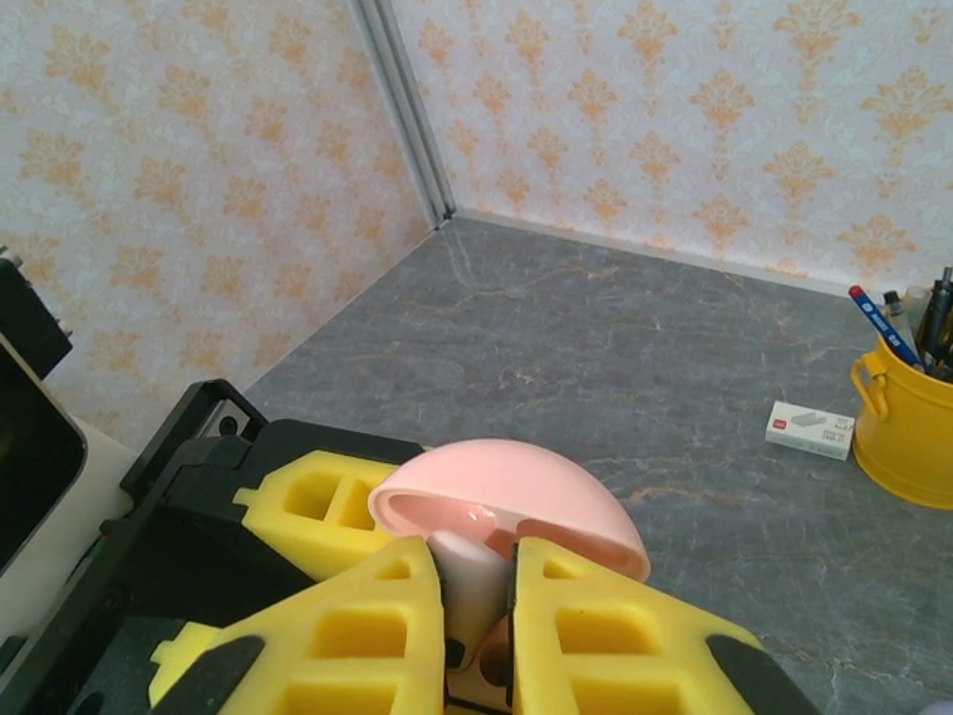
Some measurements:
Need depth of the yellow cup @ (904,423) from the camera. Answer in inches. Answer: 13.9
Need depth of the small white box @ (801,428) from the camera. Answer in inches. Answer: 17.0
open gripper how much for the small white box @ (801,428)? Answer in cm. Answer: 3.1
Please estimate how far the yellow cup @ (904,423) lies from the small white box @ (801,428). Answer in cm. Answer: 8.2
